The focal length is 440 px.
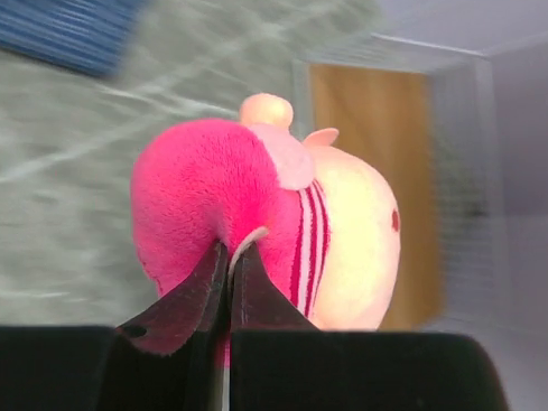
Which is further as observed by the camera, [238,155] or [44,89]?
[44,89]

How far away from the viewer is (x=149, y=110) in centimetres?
32.3

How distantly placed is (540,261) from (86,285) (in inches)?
21.22

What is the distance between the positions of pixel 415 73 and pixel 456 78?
0.049 m

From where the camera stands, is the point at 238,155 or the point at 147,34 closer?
the point at 238,155

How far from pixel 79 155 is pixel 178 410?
0.271m

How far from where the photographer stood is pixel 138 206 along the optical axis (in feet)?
0.488

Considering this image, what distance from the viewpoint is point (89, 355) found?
32 millimetres

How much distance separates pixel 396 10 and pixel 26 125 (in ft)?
1.353

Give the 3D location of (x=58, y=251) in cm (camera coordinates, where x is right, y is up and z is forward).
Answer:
(-14.2, -3.0, 28.2)

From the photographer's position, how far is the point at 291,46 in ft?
1.347

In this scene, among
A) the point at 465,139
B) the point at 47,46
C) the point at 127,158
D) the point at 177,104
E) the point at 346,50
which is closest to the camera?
the point at 47,46

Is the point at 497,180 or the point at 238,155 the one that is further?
the point at 497,180

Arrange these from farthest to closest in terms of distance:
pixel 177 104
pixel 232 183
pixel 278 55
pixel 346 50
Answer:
pixel 346 50
pixel 278 55
pixel 177 104
pixel 232 183

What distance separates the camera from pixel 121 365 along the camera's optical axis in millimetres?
36

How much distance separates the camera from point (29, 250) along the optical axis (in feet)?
0.891

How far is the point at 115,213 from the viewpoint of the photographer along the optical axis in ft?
1.005

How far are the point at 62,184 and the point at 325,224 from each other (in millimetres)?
196

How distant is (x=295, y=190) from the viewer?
0.156 m

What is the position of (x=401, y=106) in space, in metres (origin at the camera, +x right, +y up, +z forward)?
(0.140, 0.109, 0.491)

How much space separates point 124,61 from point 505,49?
39.3 cm

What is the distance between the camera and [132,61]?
314 millimetres

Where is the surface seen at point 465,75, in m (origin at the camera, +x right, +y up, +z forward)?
(0.219, 0.149, 0.511)
